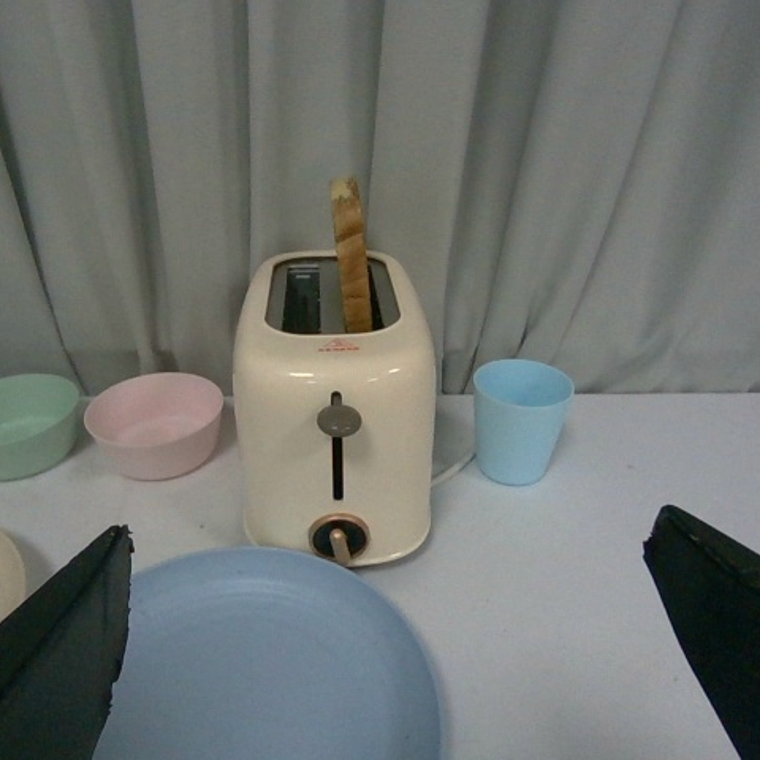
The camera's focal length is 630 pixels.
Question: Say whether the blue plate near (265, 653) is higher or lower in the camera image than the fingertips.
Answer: The blue plate near (265, 653) is lower in the camera image.

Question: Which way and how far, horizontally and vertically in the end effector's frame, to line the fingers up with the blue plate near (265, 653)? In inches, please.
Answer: It's 1.5 inches left and 10.0 inches down.

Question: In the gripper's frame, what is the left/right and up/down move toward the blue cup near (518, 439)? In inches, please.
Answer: Shift 5.8 inches right and 8.1 inches down.

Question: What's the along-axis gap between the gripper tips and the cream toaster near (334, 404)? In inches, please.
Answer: Something like 8.9 inches.

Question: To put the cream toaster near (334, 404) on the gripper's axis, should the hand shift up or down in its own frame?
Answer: Move down.

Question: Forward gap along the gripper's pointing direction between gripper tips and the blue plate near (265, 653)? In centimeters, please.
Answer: About 16.9 centimeters.

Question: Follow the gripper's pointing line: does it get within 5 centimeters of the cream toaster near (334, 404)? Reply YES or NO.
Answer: NO.

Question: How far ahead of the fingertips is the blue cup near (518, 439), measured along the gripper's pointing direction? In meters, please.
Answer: 0.323 meters ahead.

